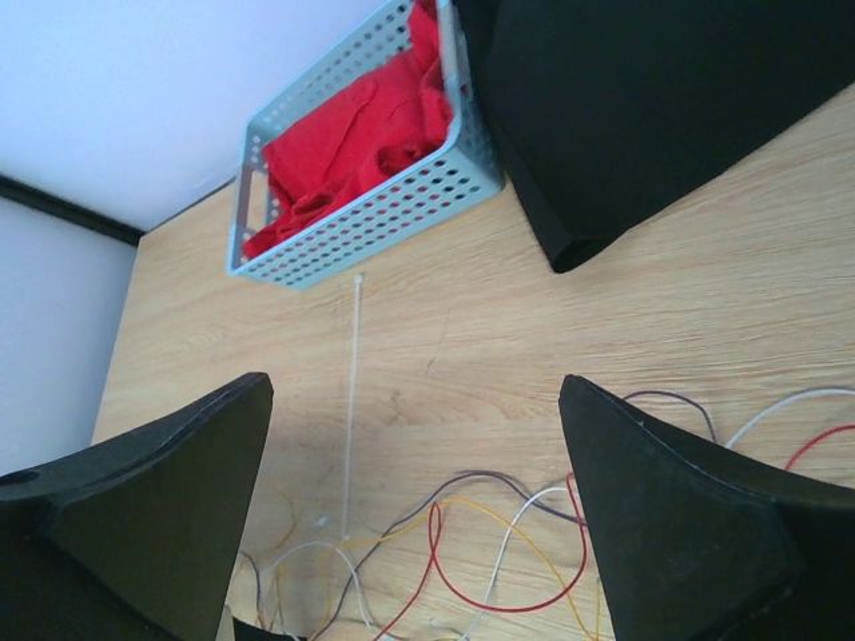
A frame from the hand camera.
the basket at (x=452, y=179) horizontal offset from tool tip: right 22 millimeters
the basket distance along gripper axis: 265 millimeters
